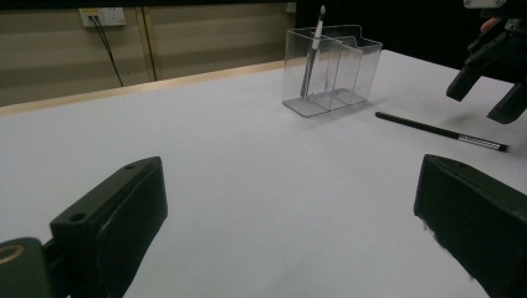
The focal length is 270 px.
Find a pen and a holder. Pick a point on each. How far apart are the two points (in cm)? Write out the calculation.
Pen: at (449, 133), depth: about 33.2 cm
Holder: at (339, 81), depth: about 35.6 cm
Gap in the image plane: about 14.7 cm
Depth gap = 35.6 - 33.2 = 2.4 cm
Distance = sqrt(gap in the image plane^2 + depth gap^2) = sqrt(14.7^2 + 2.4^2) = 14.9 cm
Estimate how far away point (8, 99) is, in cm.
112.3
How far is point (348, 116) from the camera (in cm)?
37.1
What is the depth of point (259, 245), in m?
0.194
